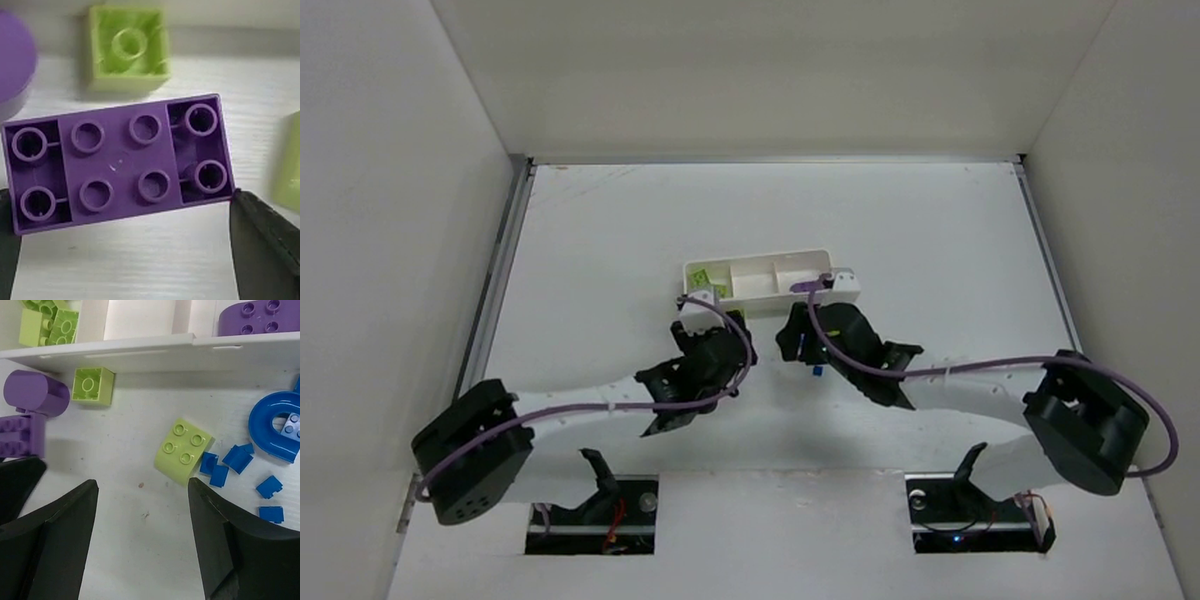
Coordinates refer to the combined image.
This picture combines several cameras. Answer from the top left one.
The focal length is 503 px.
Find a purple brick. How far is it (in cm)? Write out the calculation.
Position in the image: (118, 162)
Edge pixels: (9, 179), (226, 146)
Size in pixels = √((226 - 9)² + (179 - 146)²) = 219 px
True size ≈ 6.2 cm
Depth = focal length × true size / size in pixels = 503 × 6.2 / 219 = 14.2 cm
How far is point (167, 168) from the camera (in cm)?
14.2
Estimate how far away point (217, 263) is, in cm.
22.8
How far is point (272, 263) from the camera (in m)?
0.101
